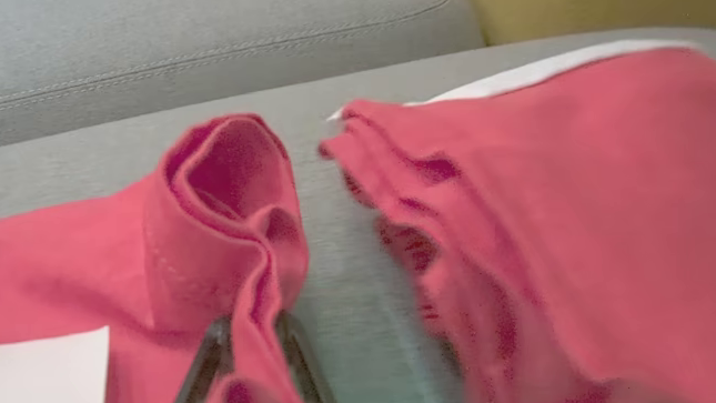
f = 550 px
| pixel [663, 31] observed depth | 37.9 cm |
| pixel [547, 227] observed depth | 12.2 cm |
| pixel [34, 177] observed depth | 22.9 cm |
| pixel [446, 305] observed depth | 12.0 cm |
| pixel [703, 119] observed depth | 17.8 cm |
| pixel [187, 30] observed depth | 43.5 cm |
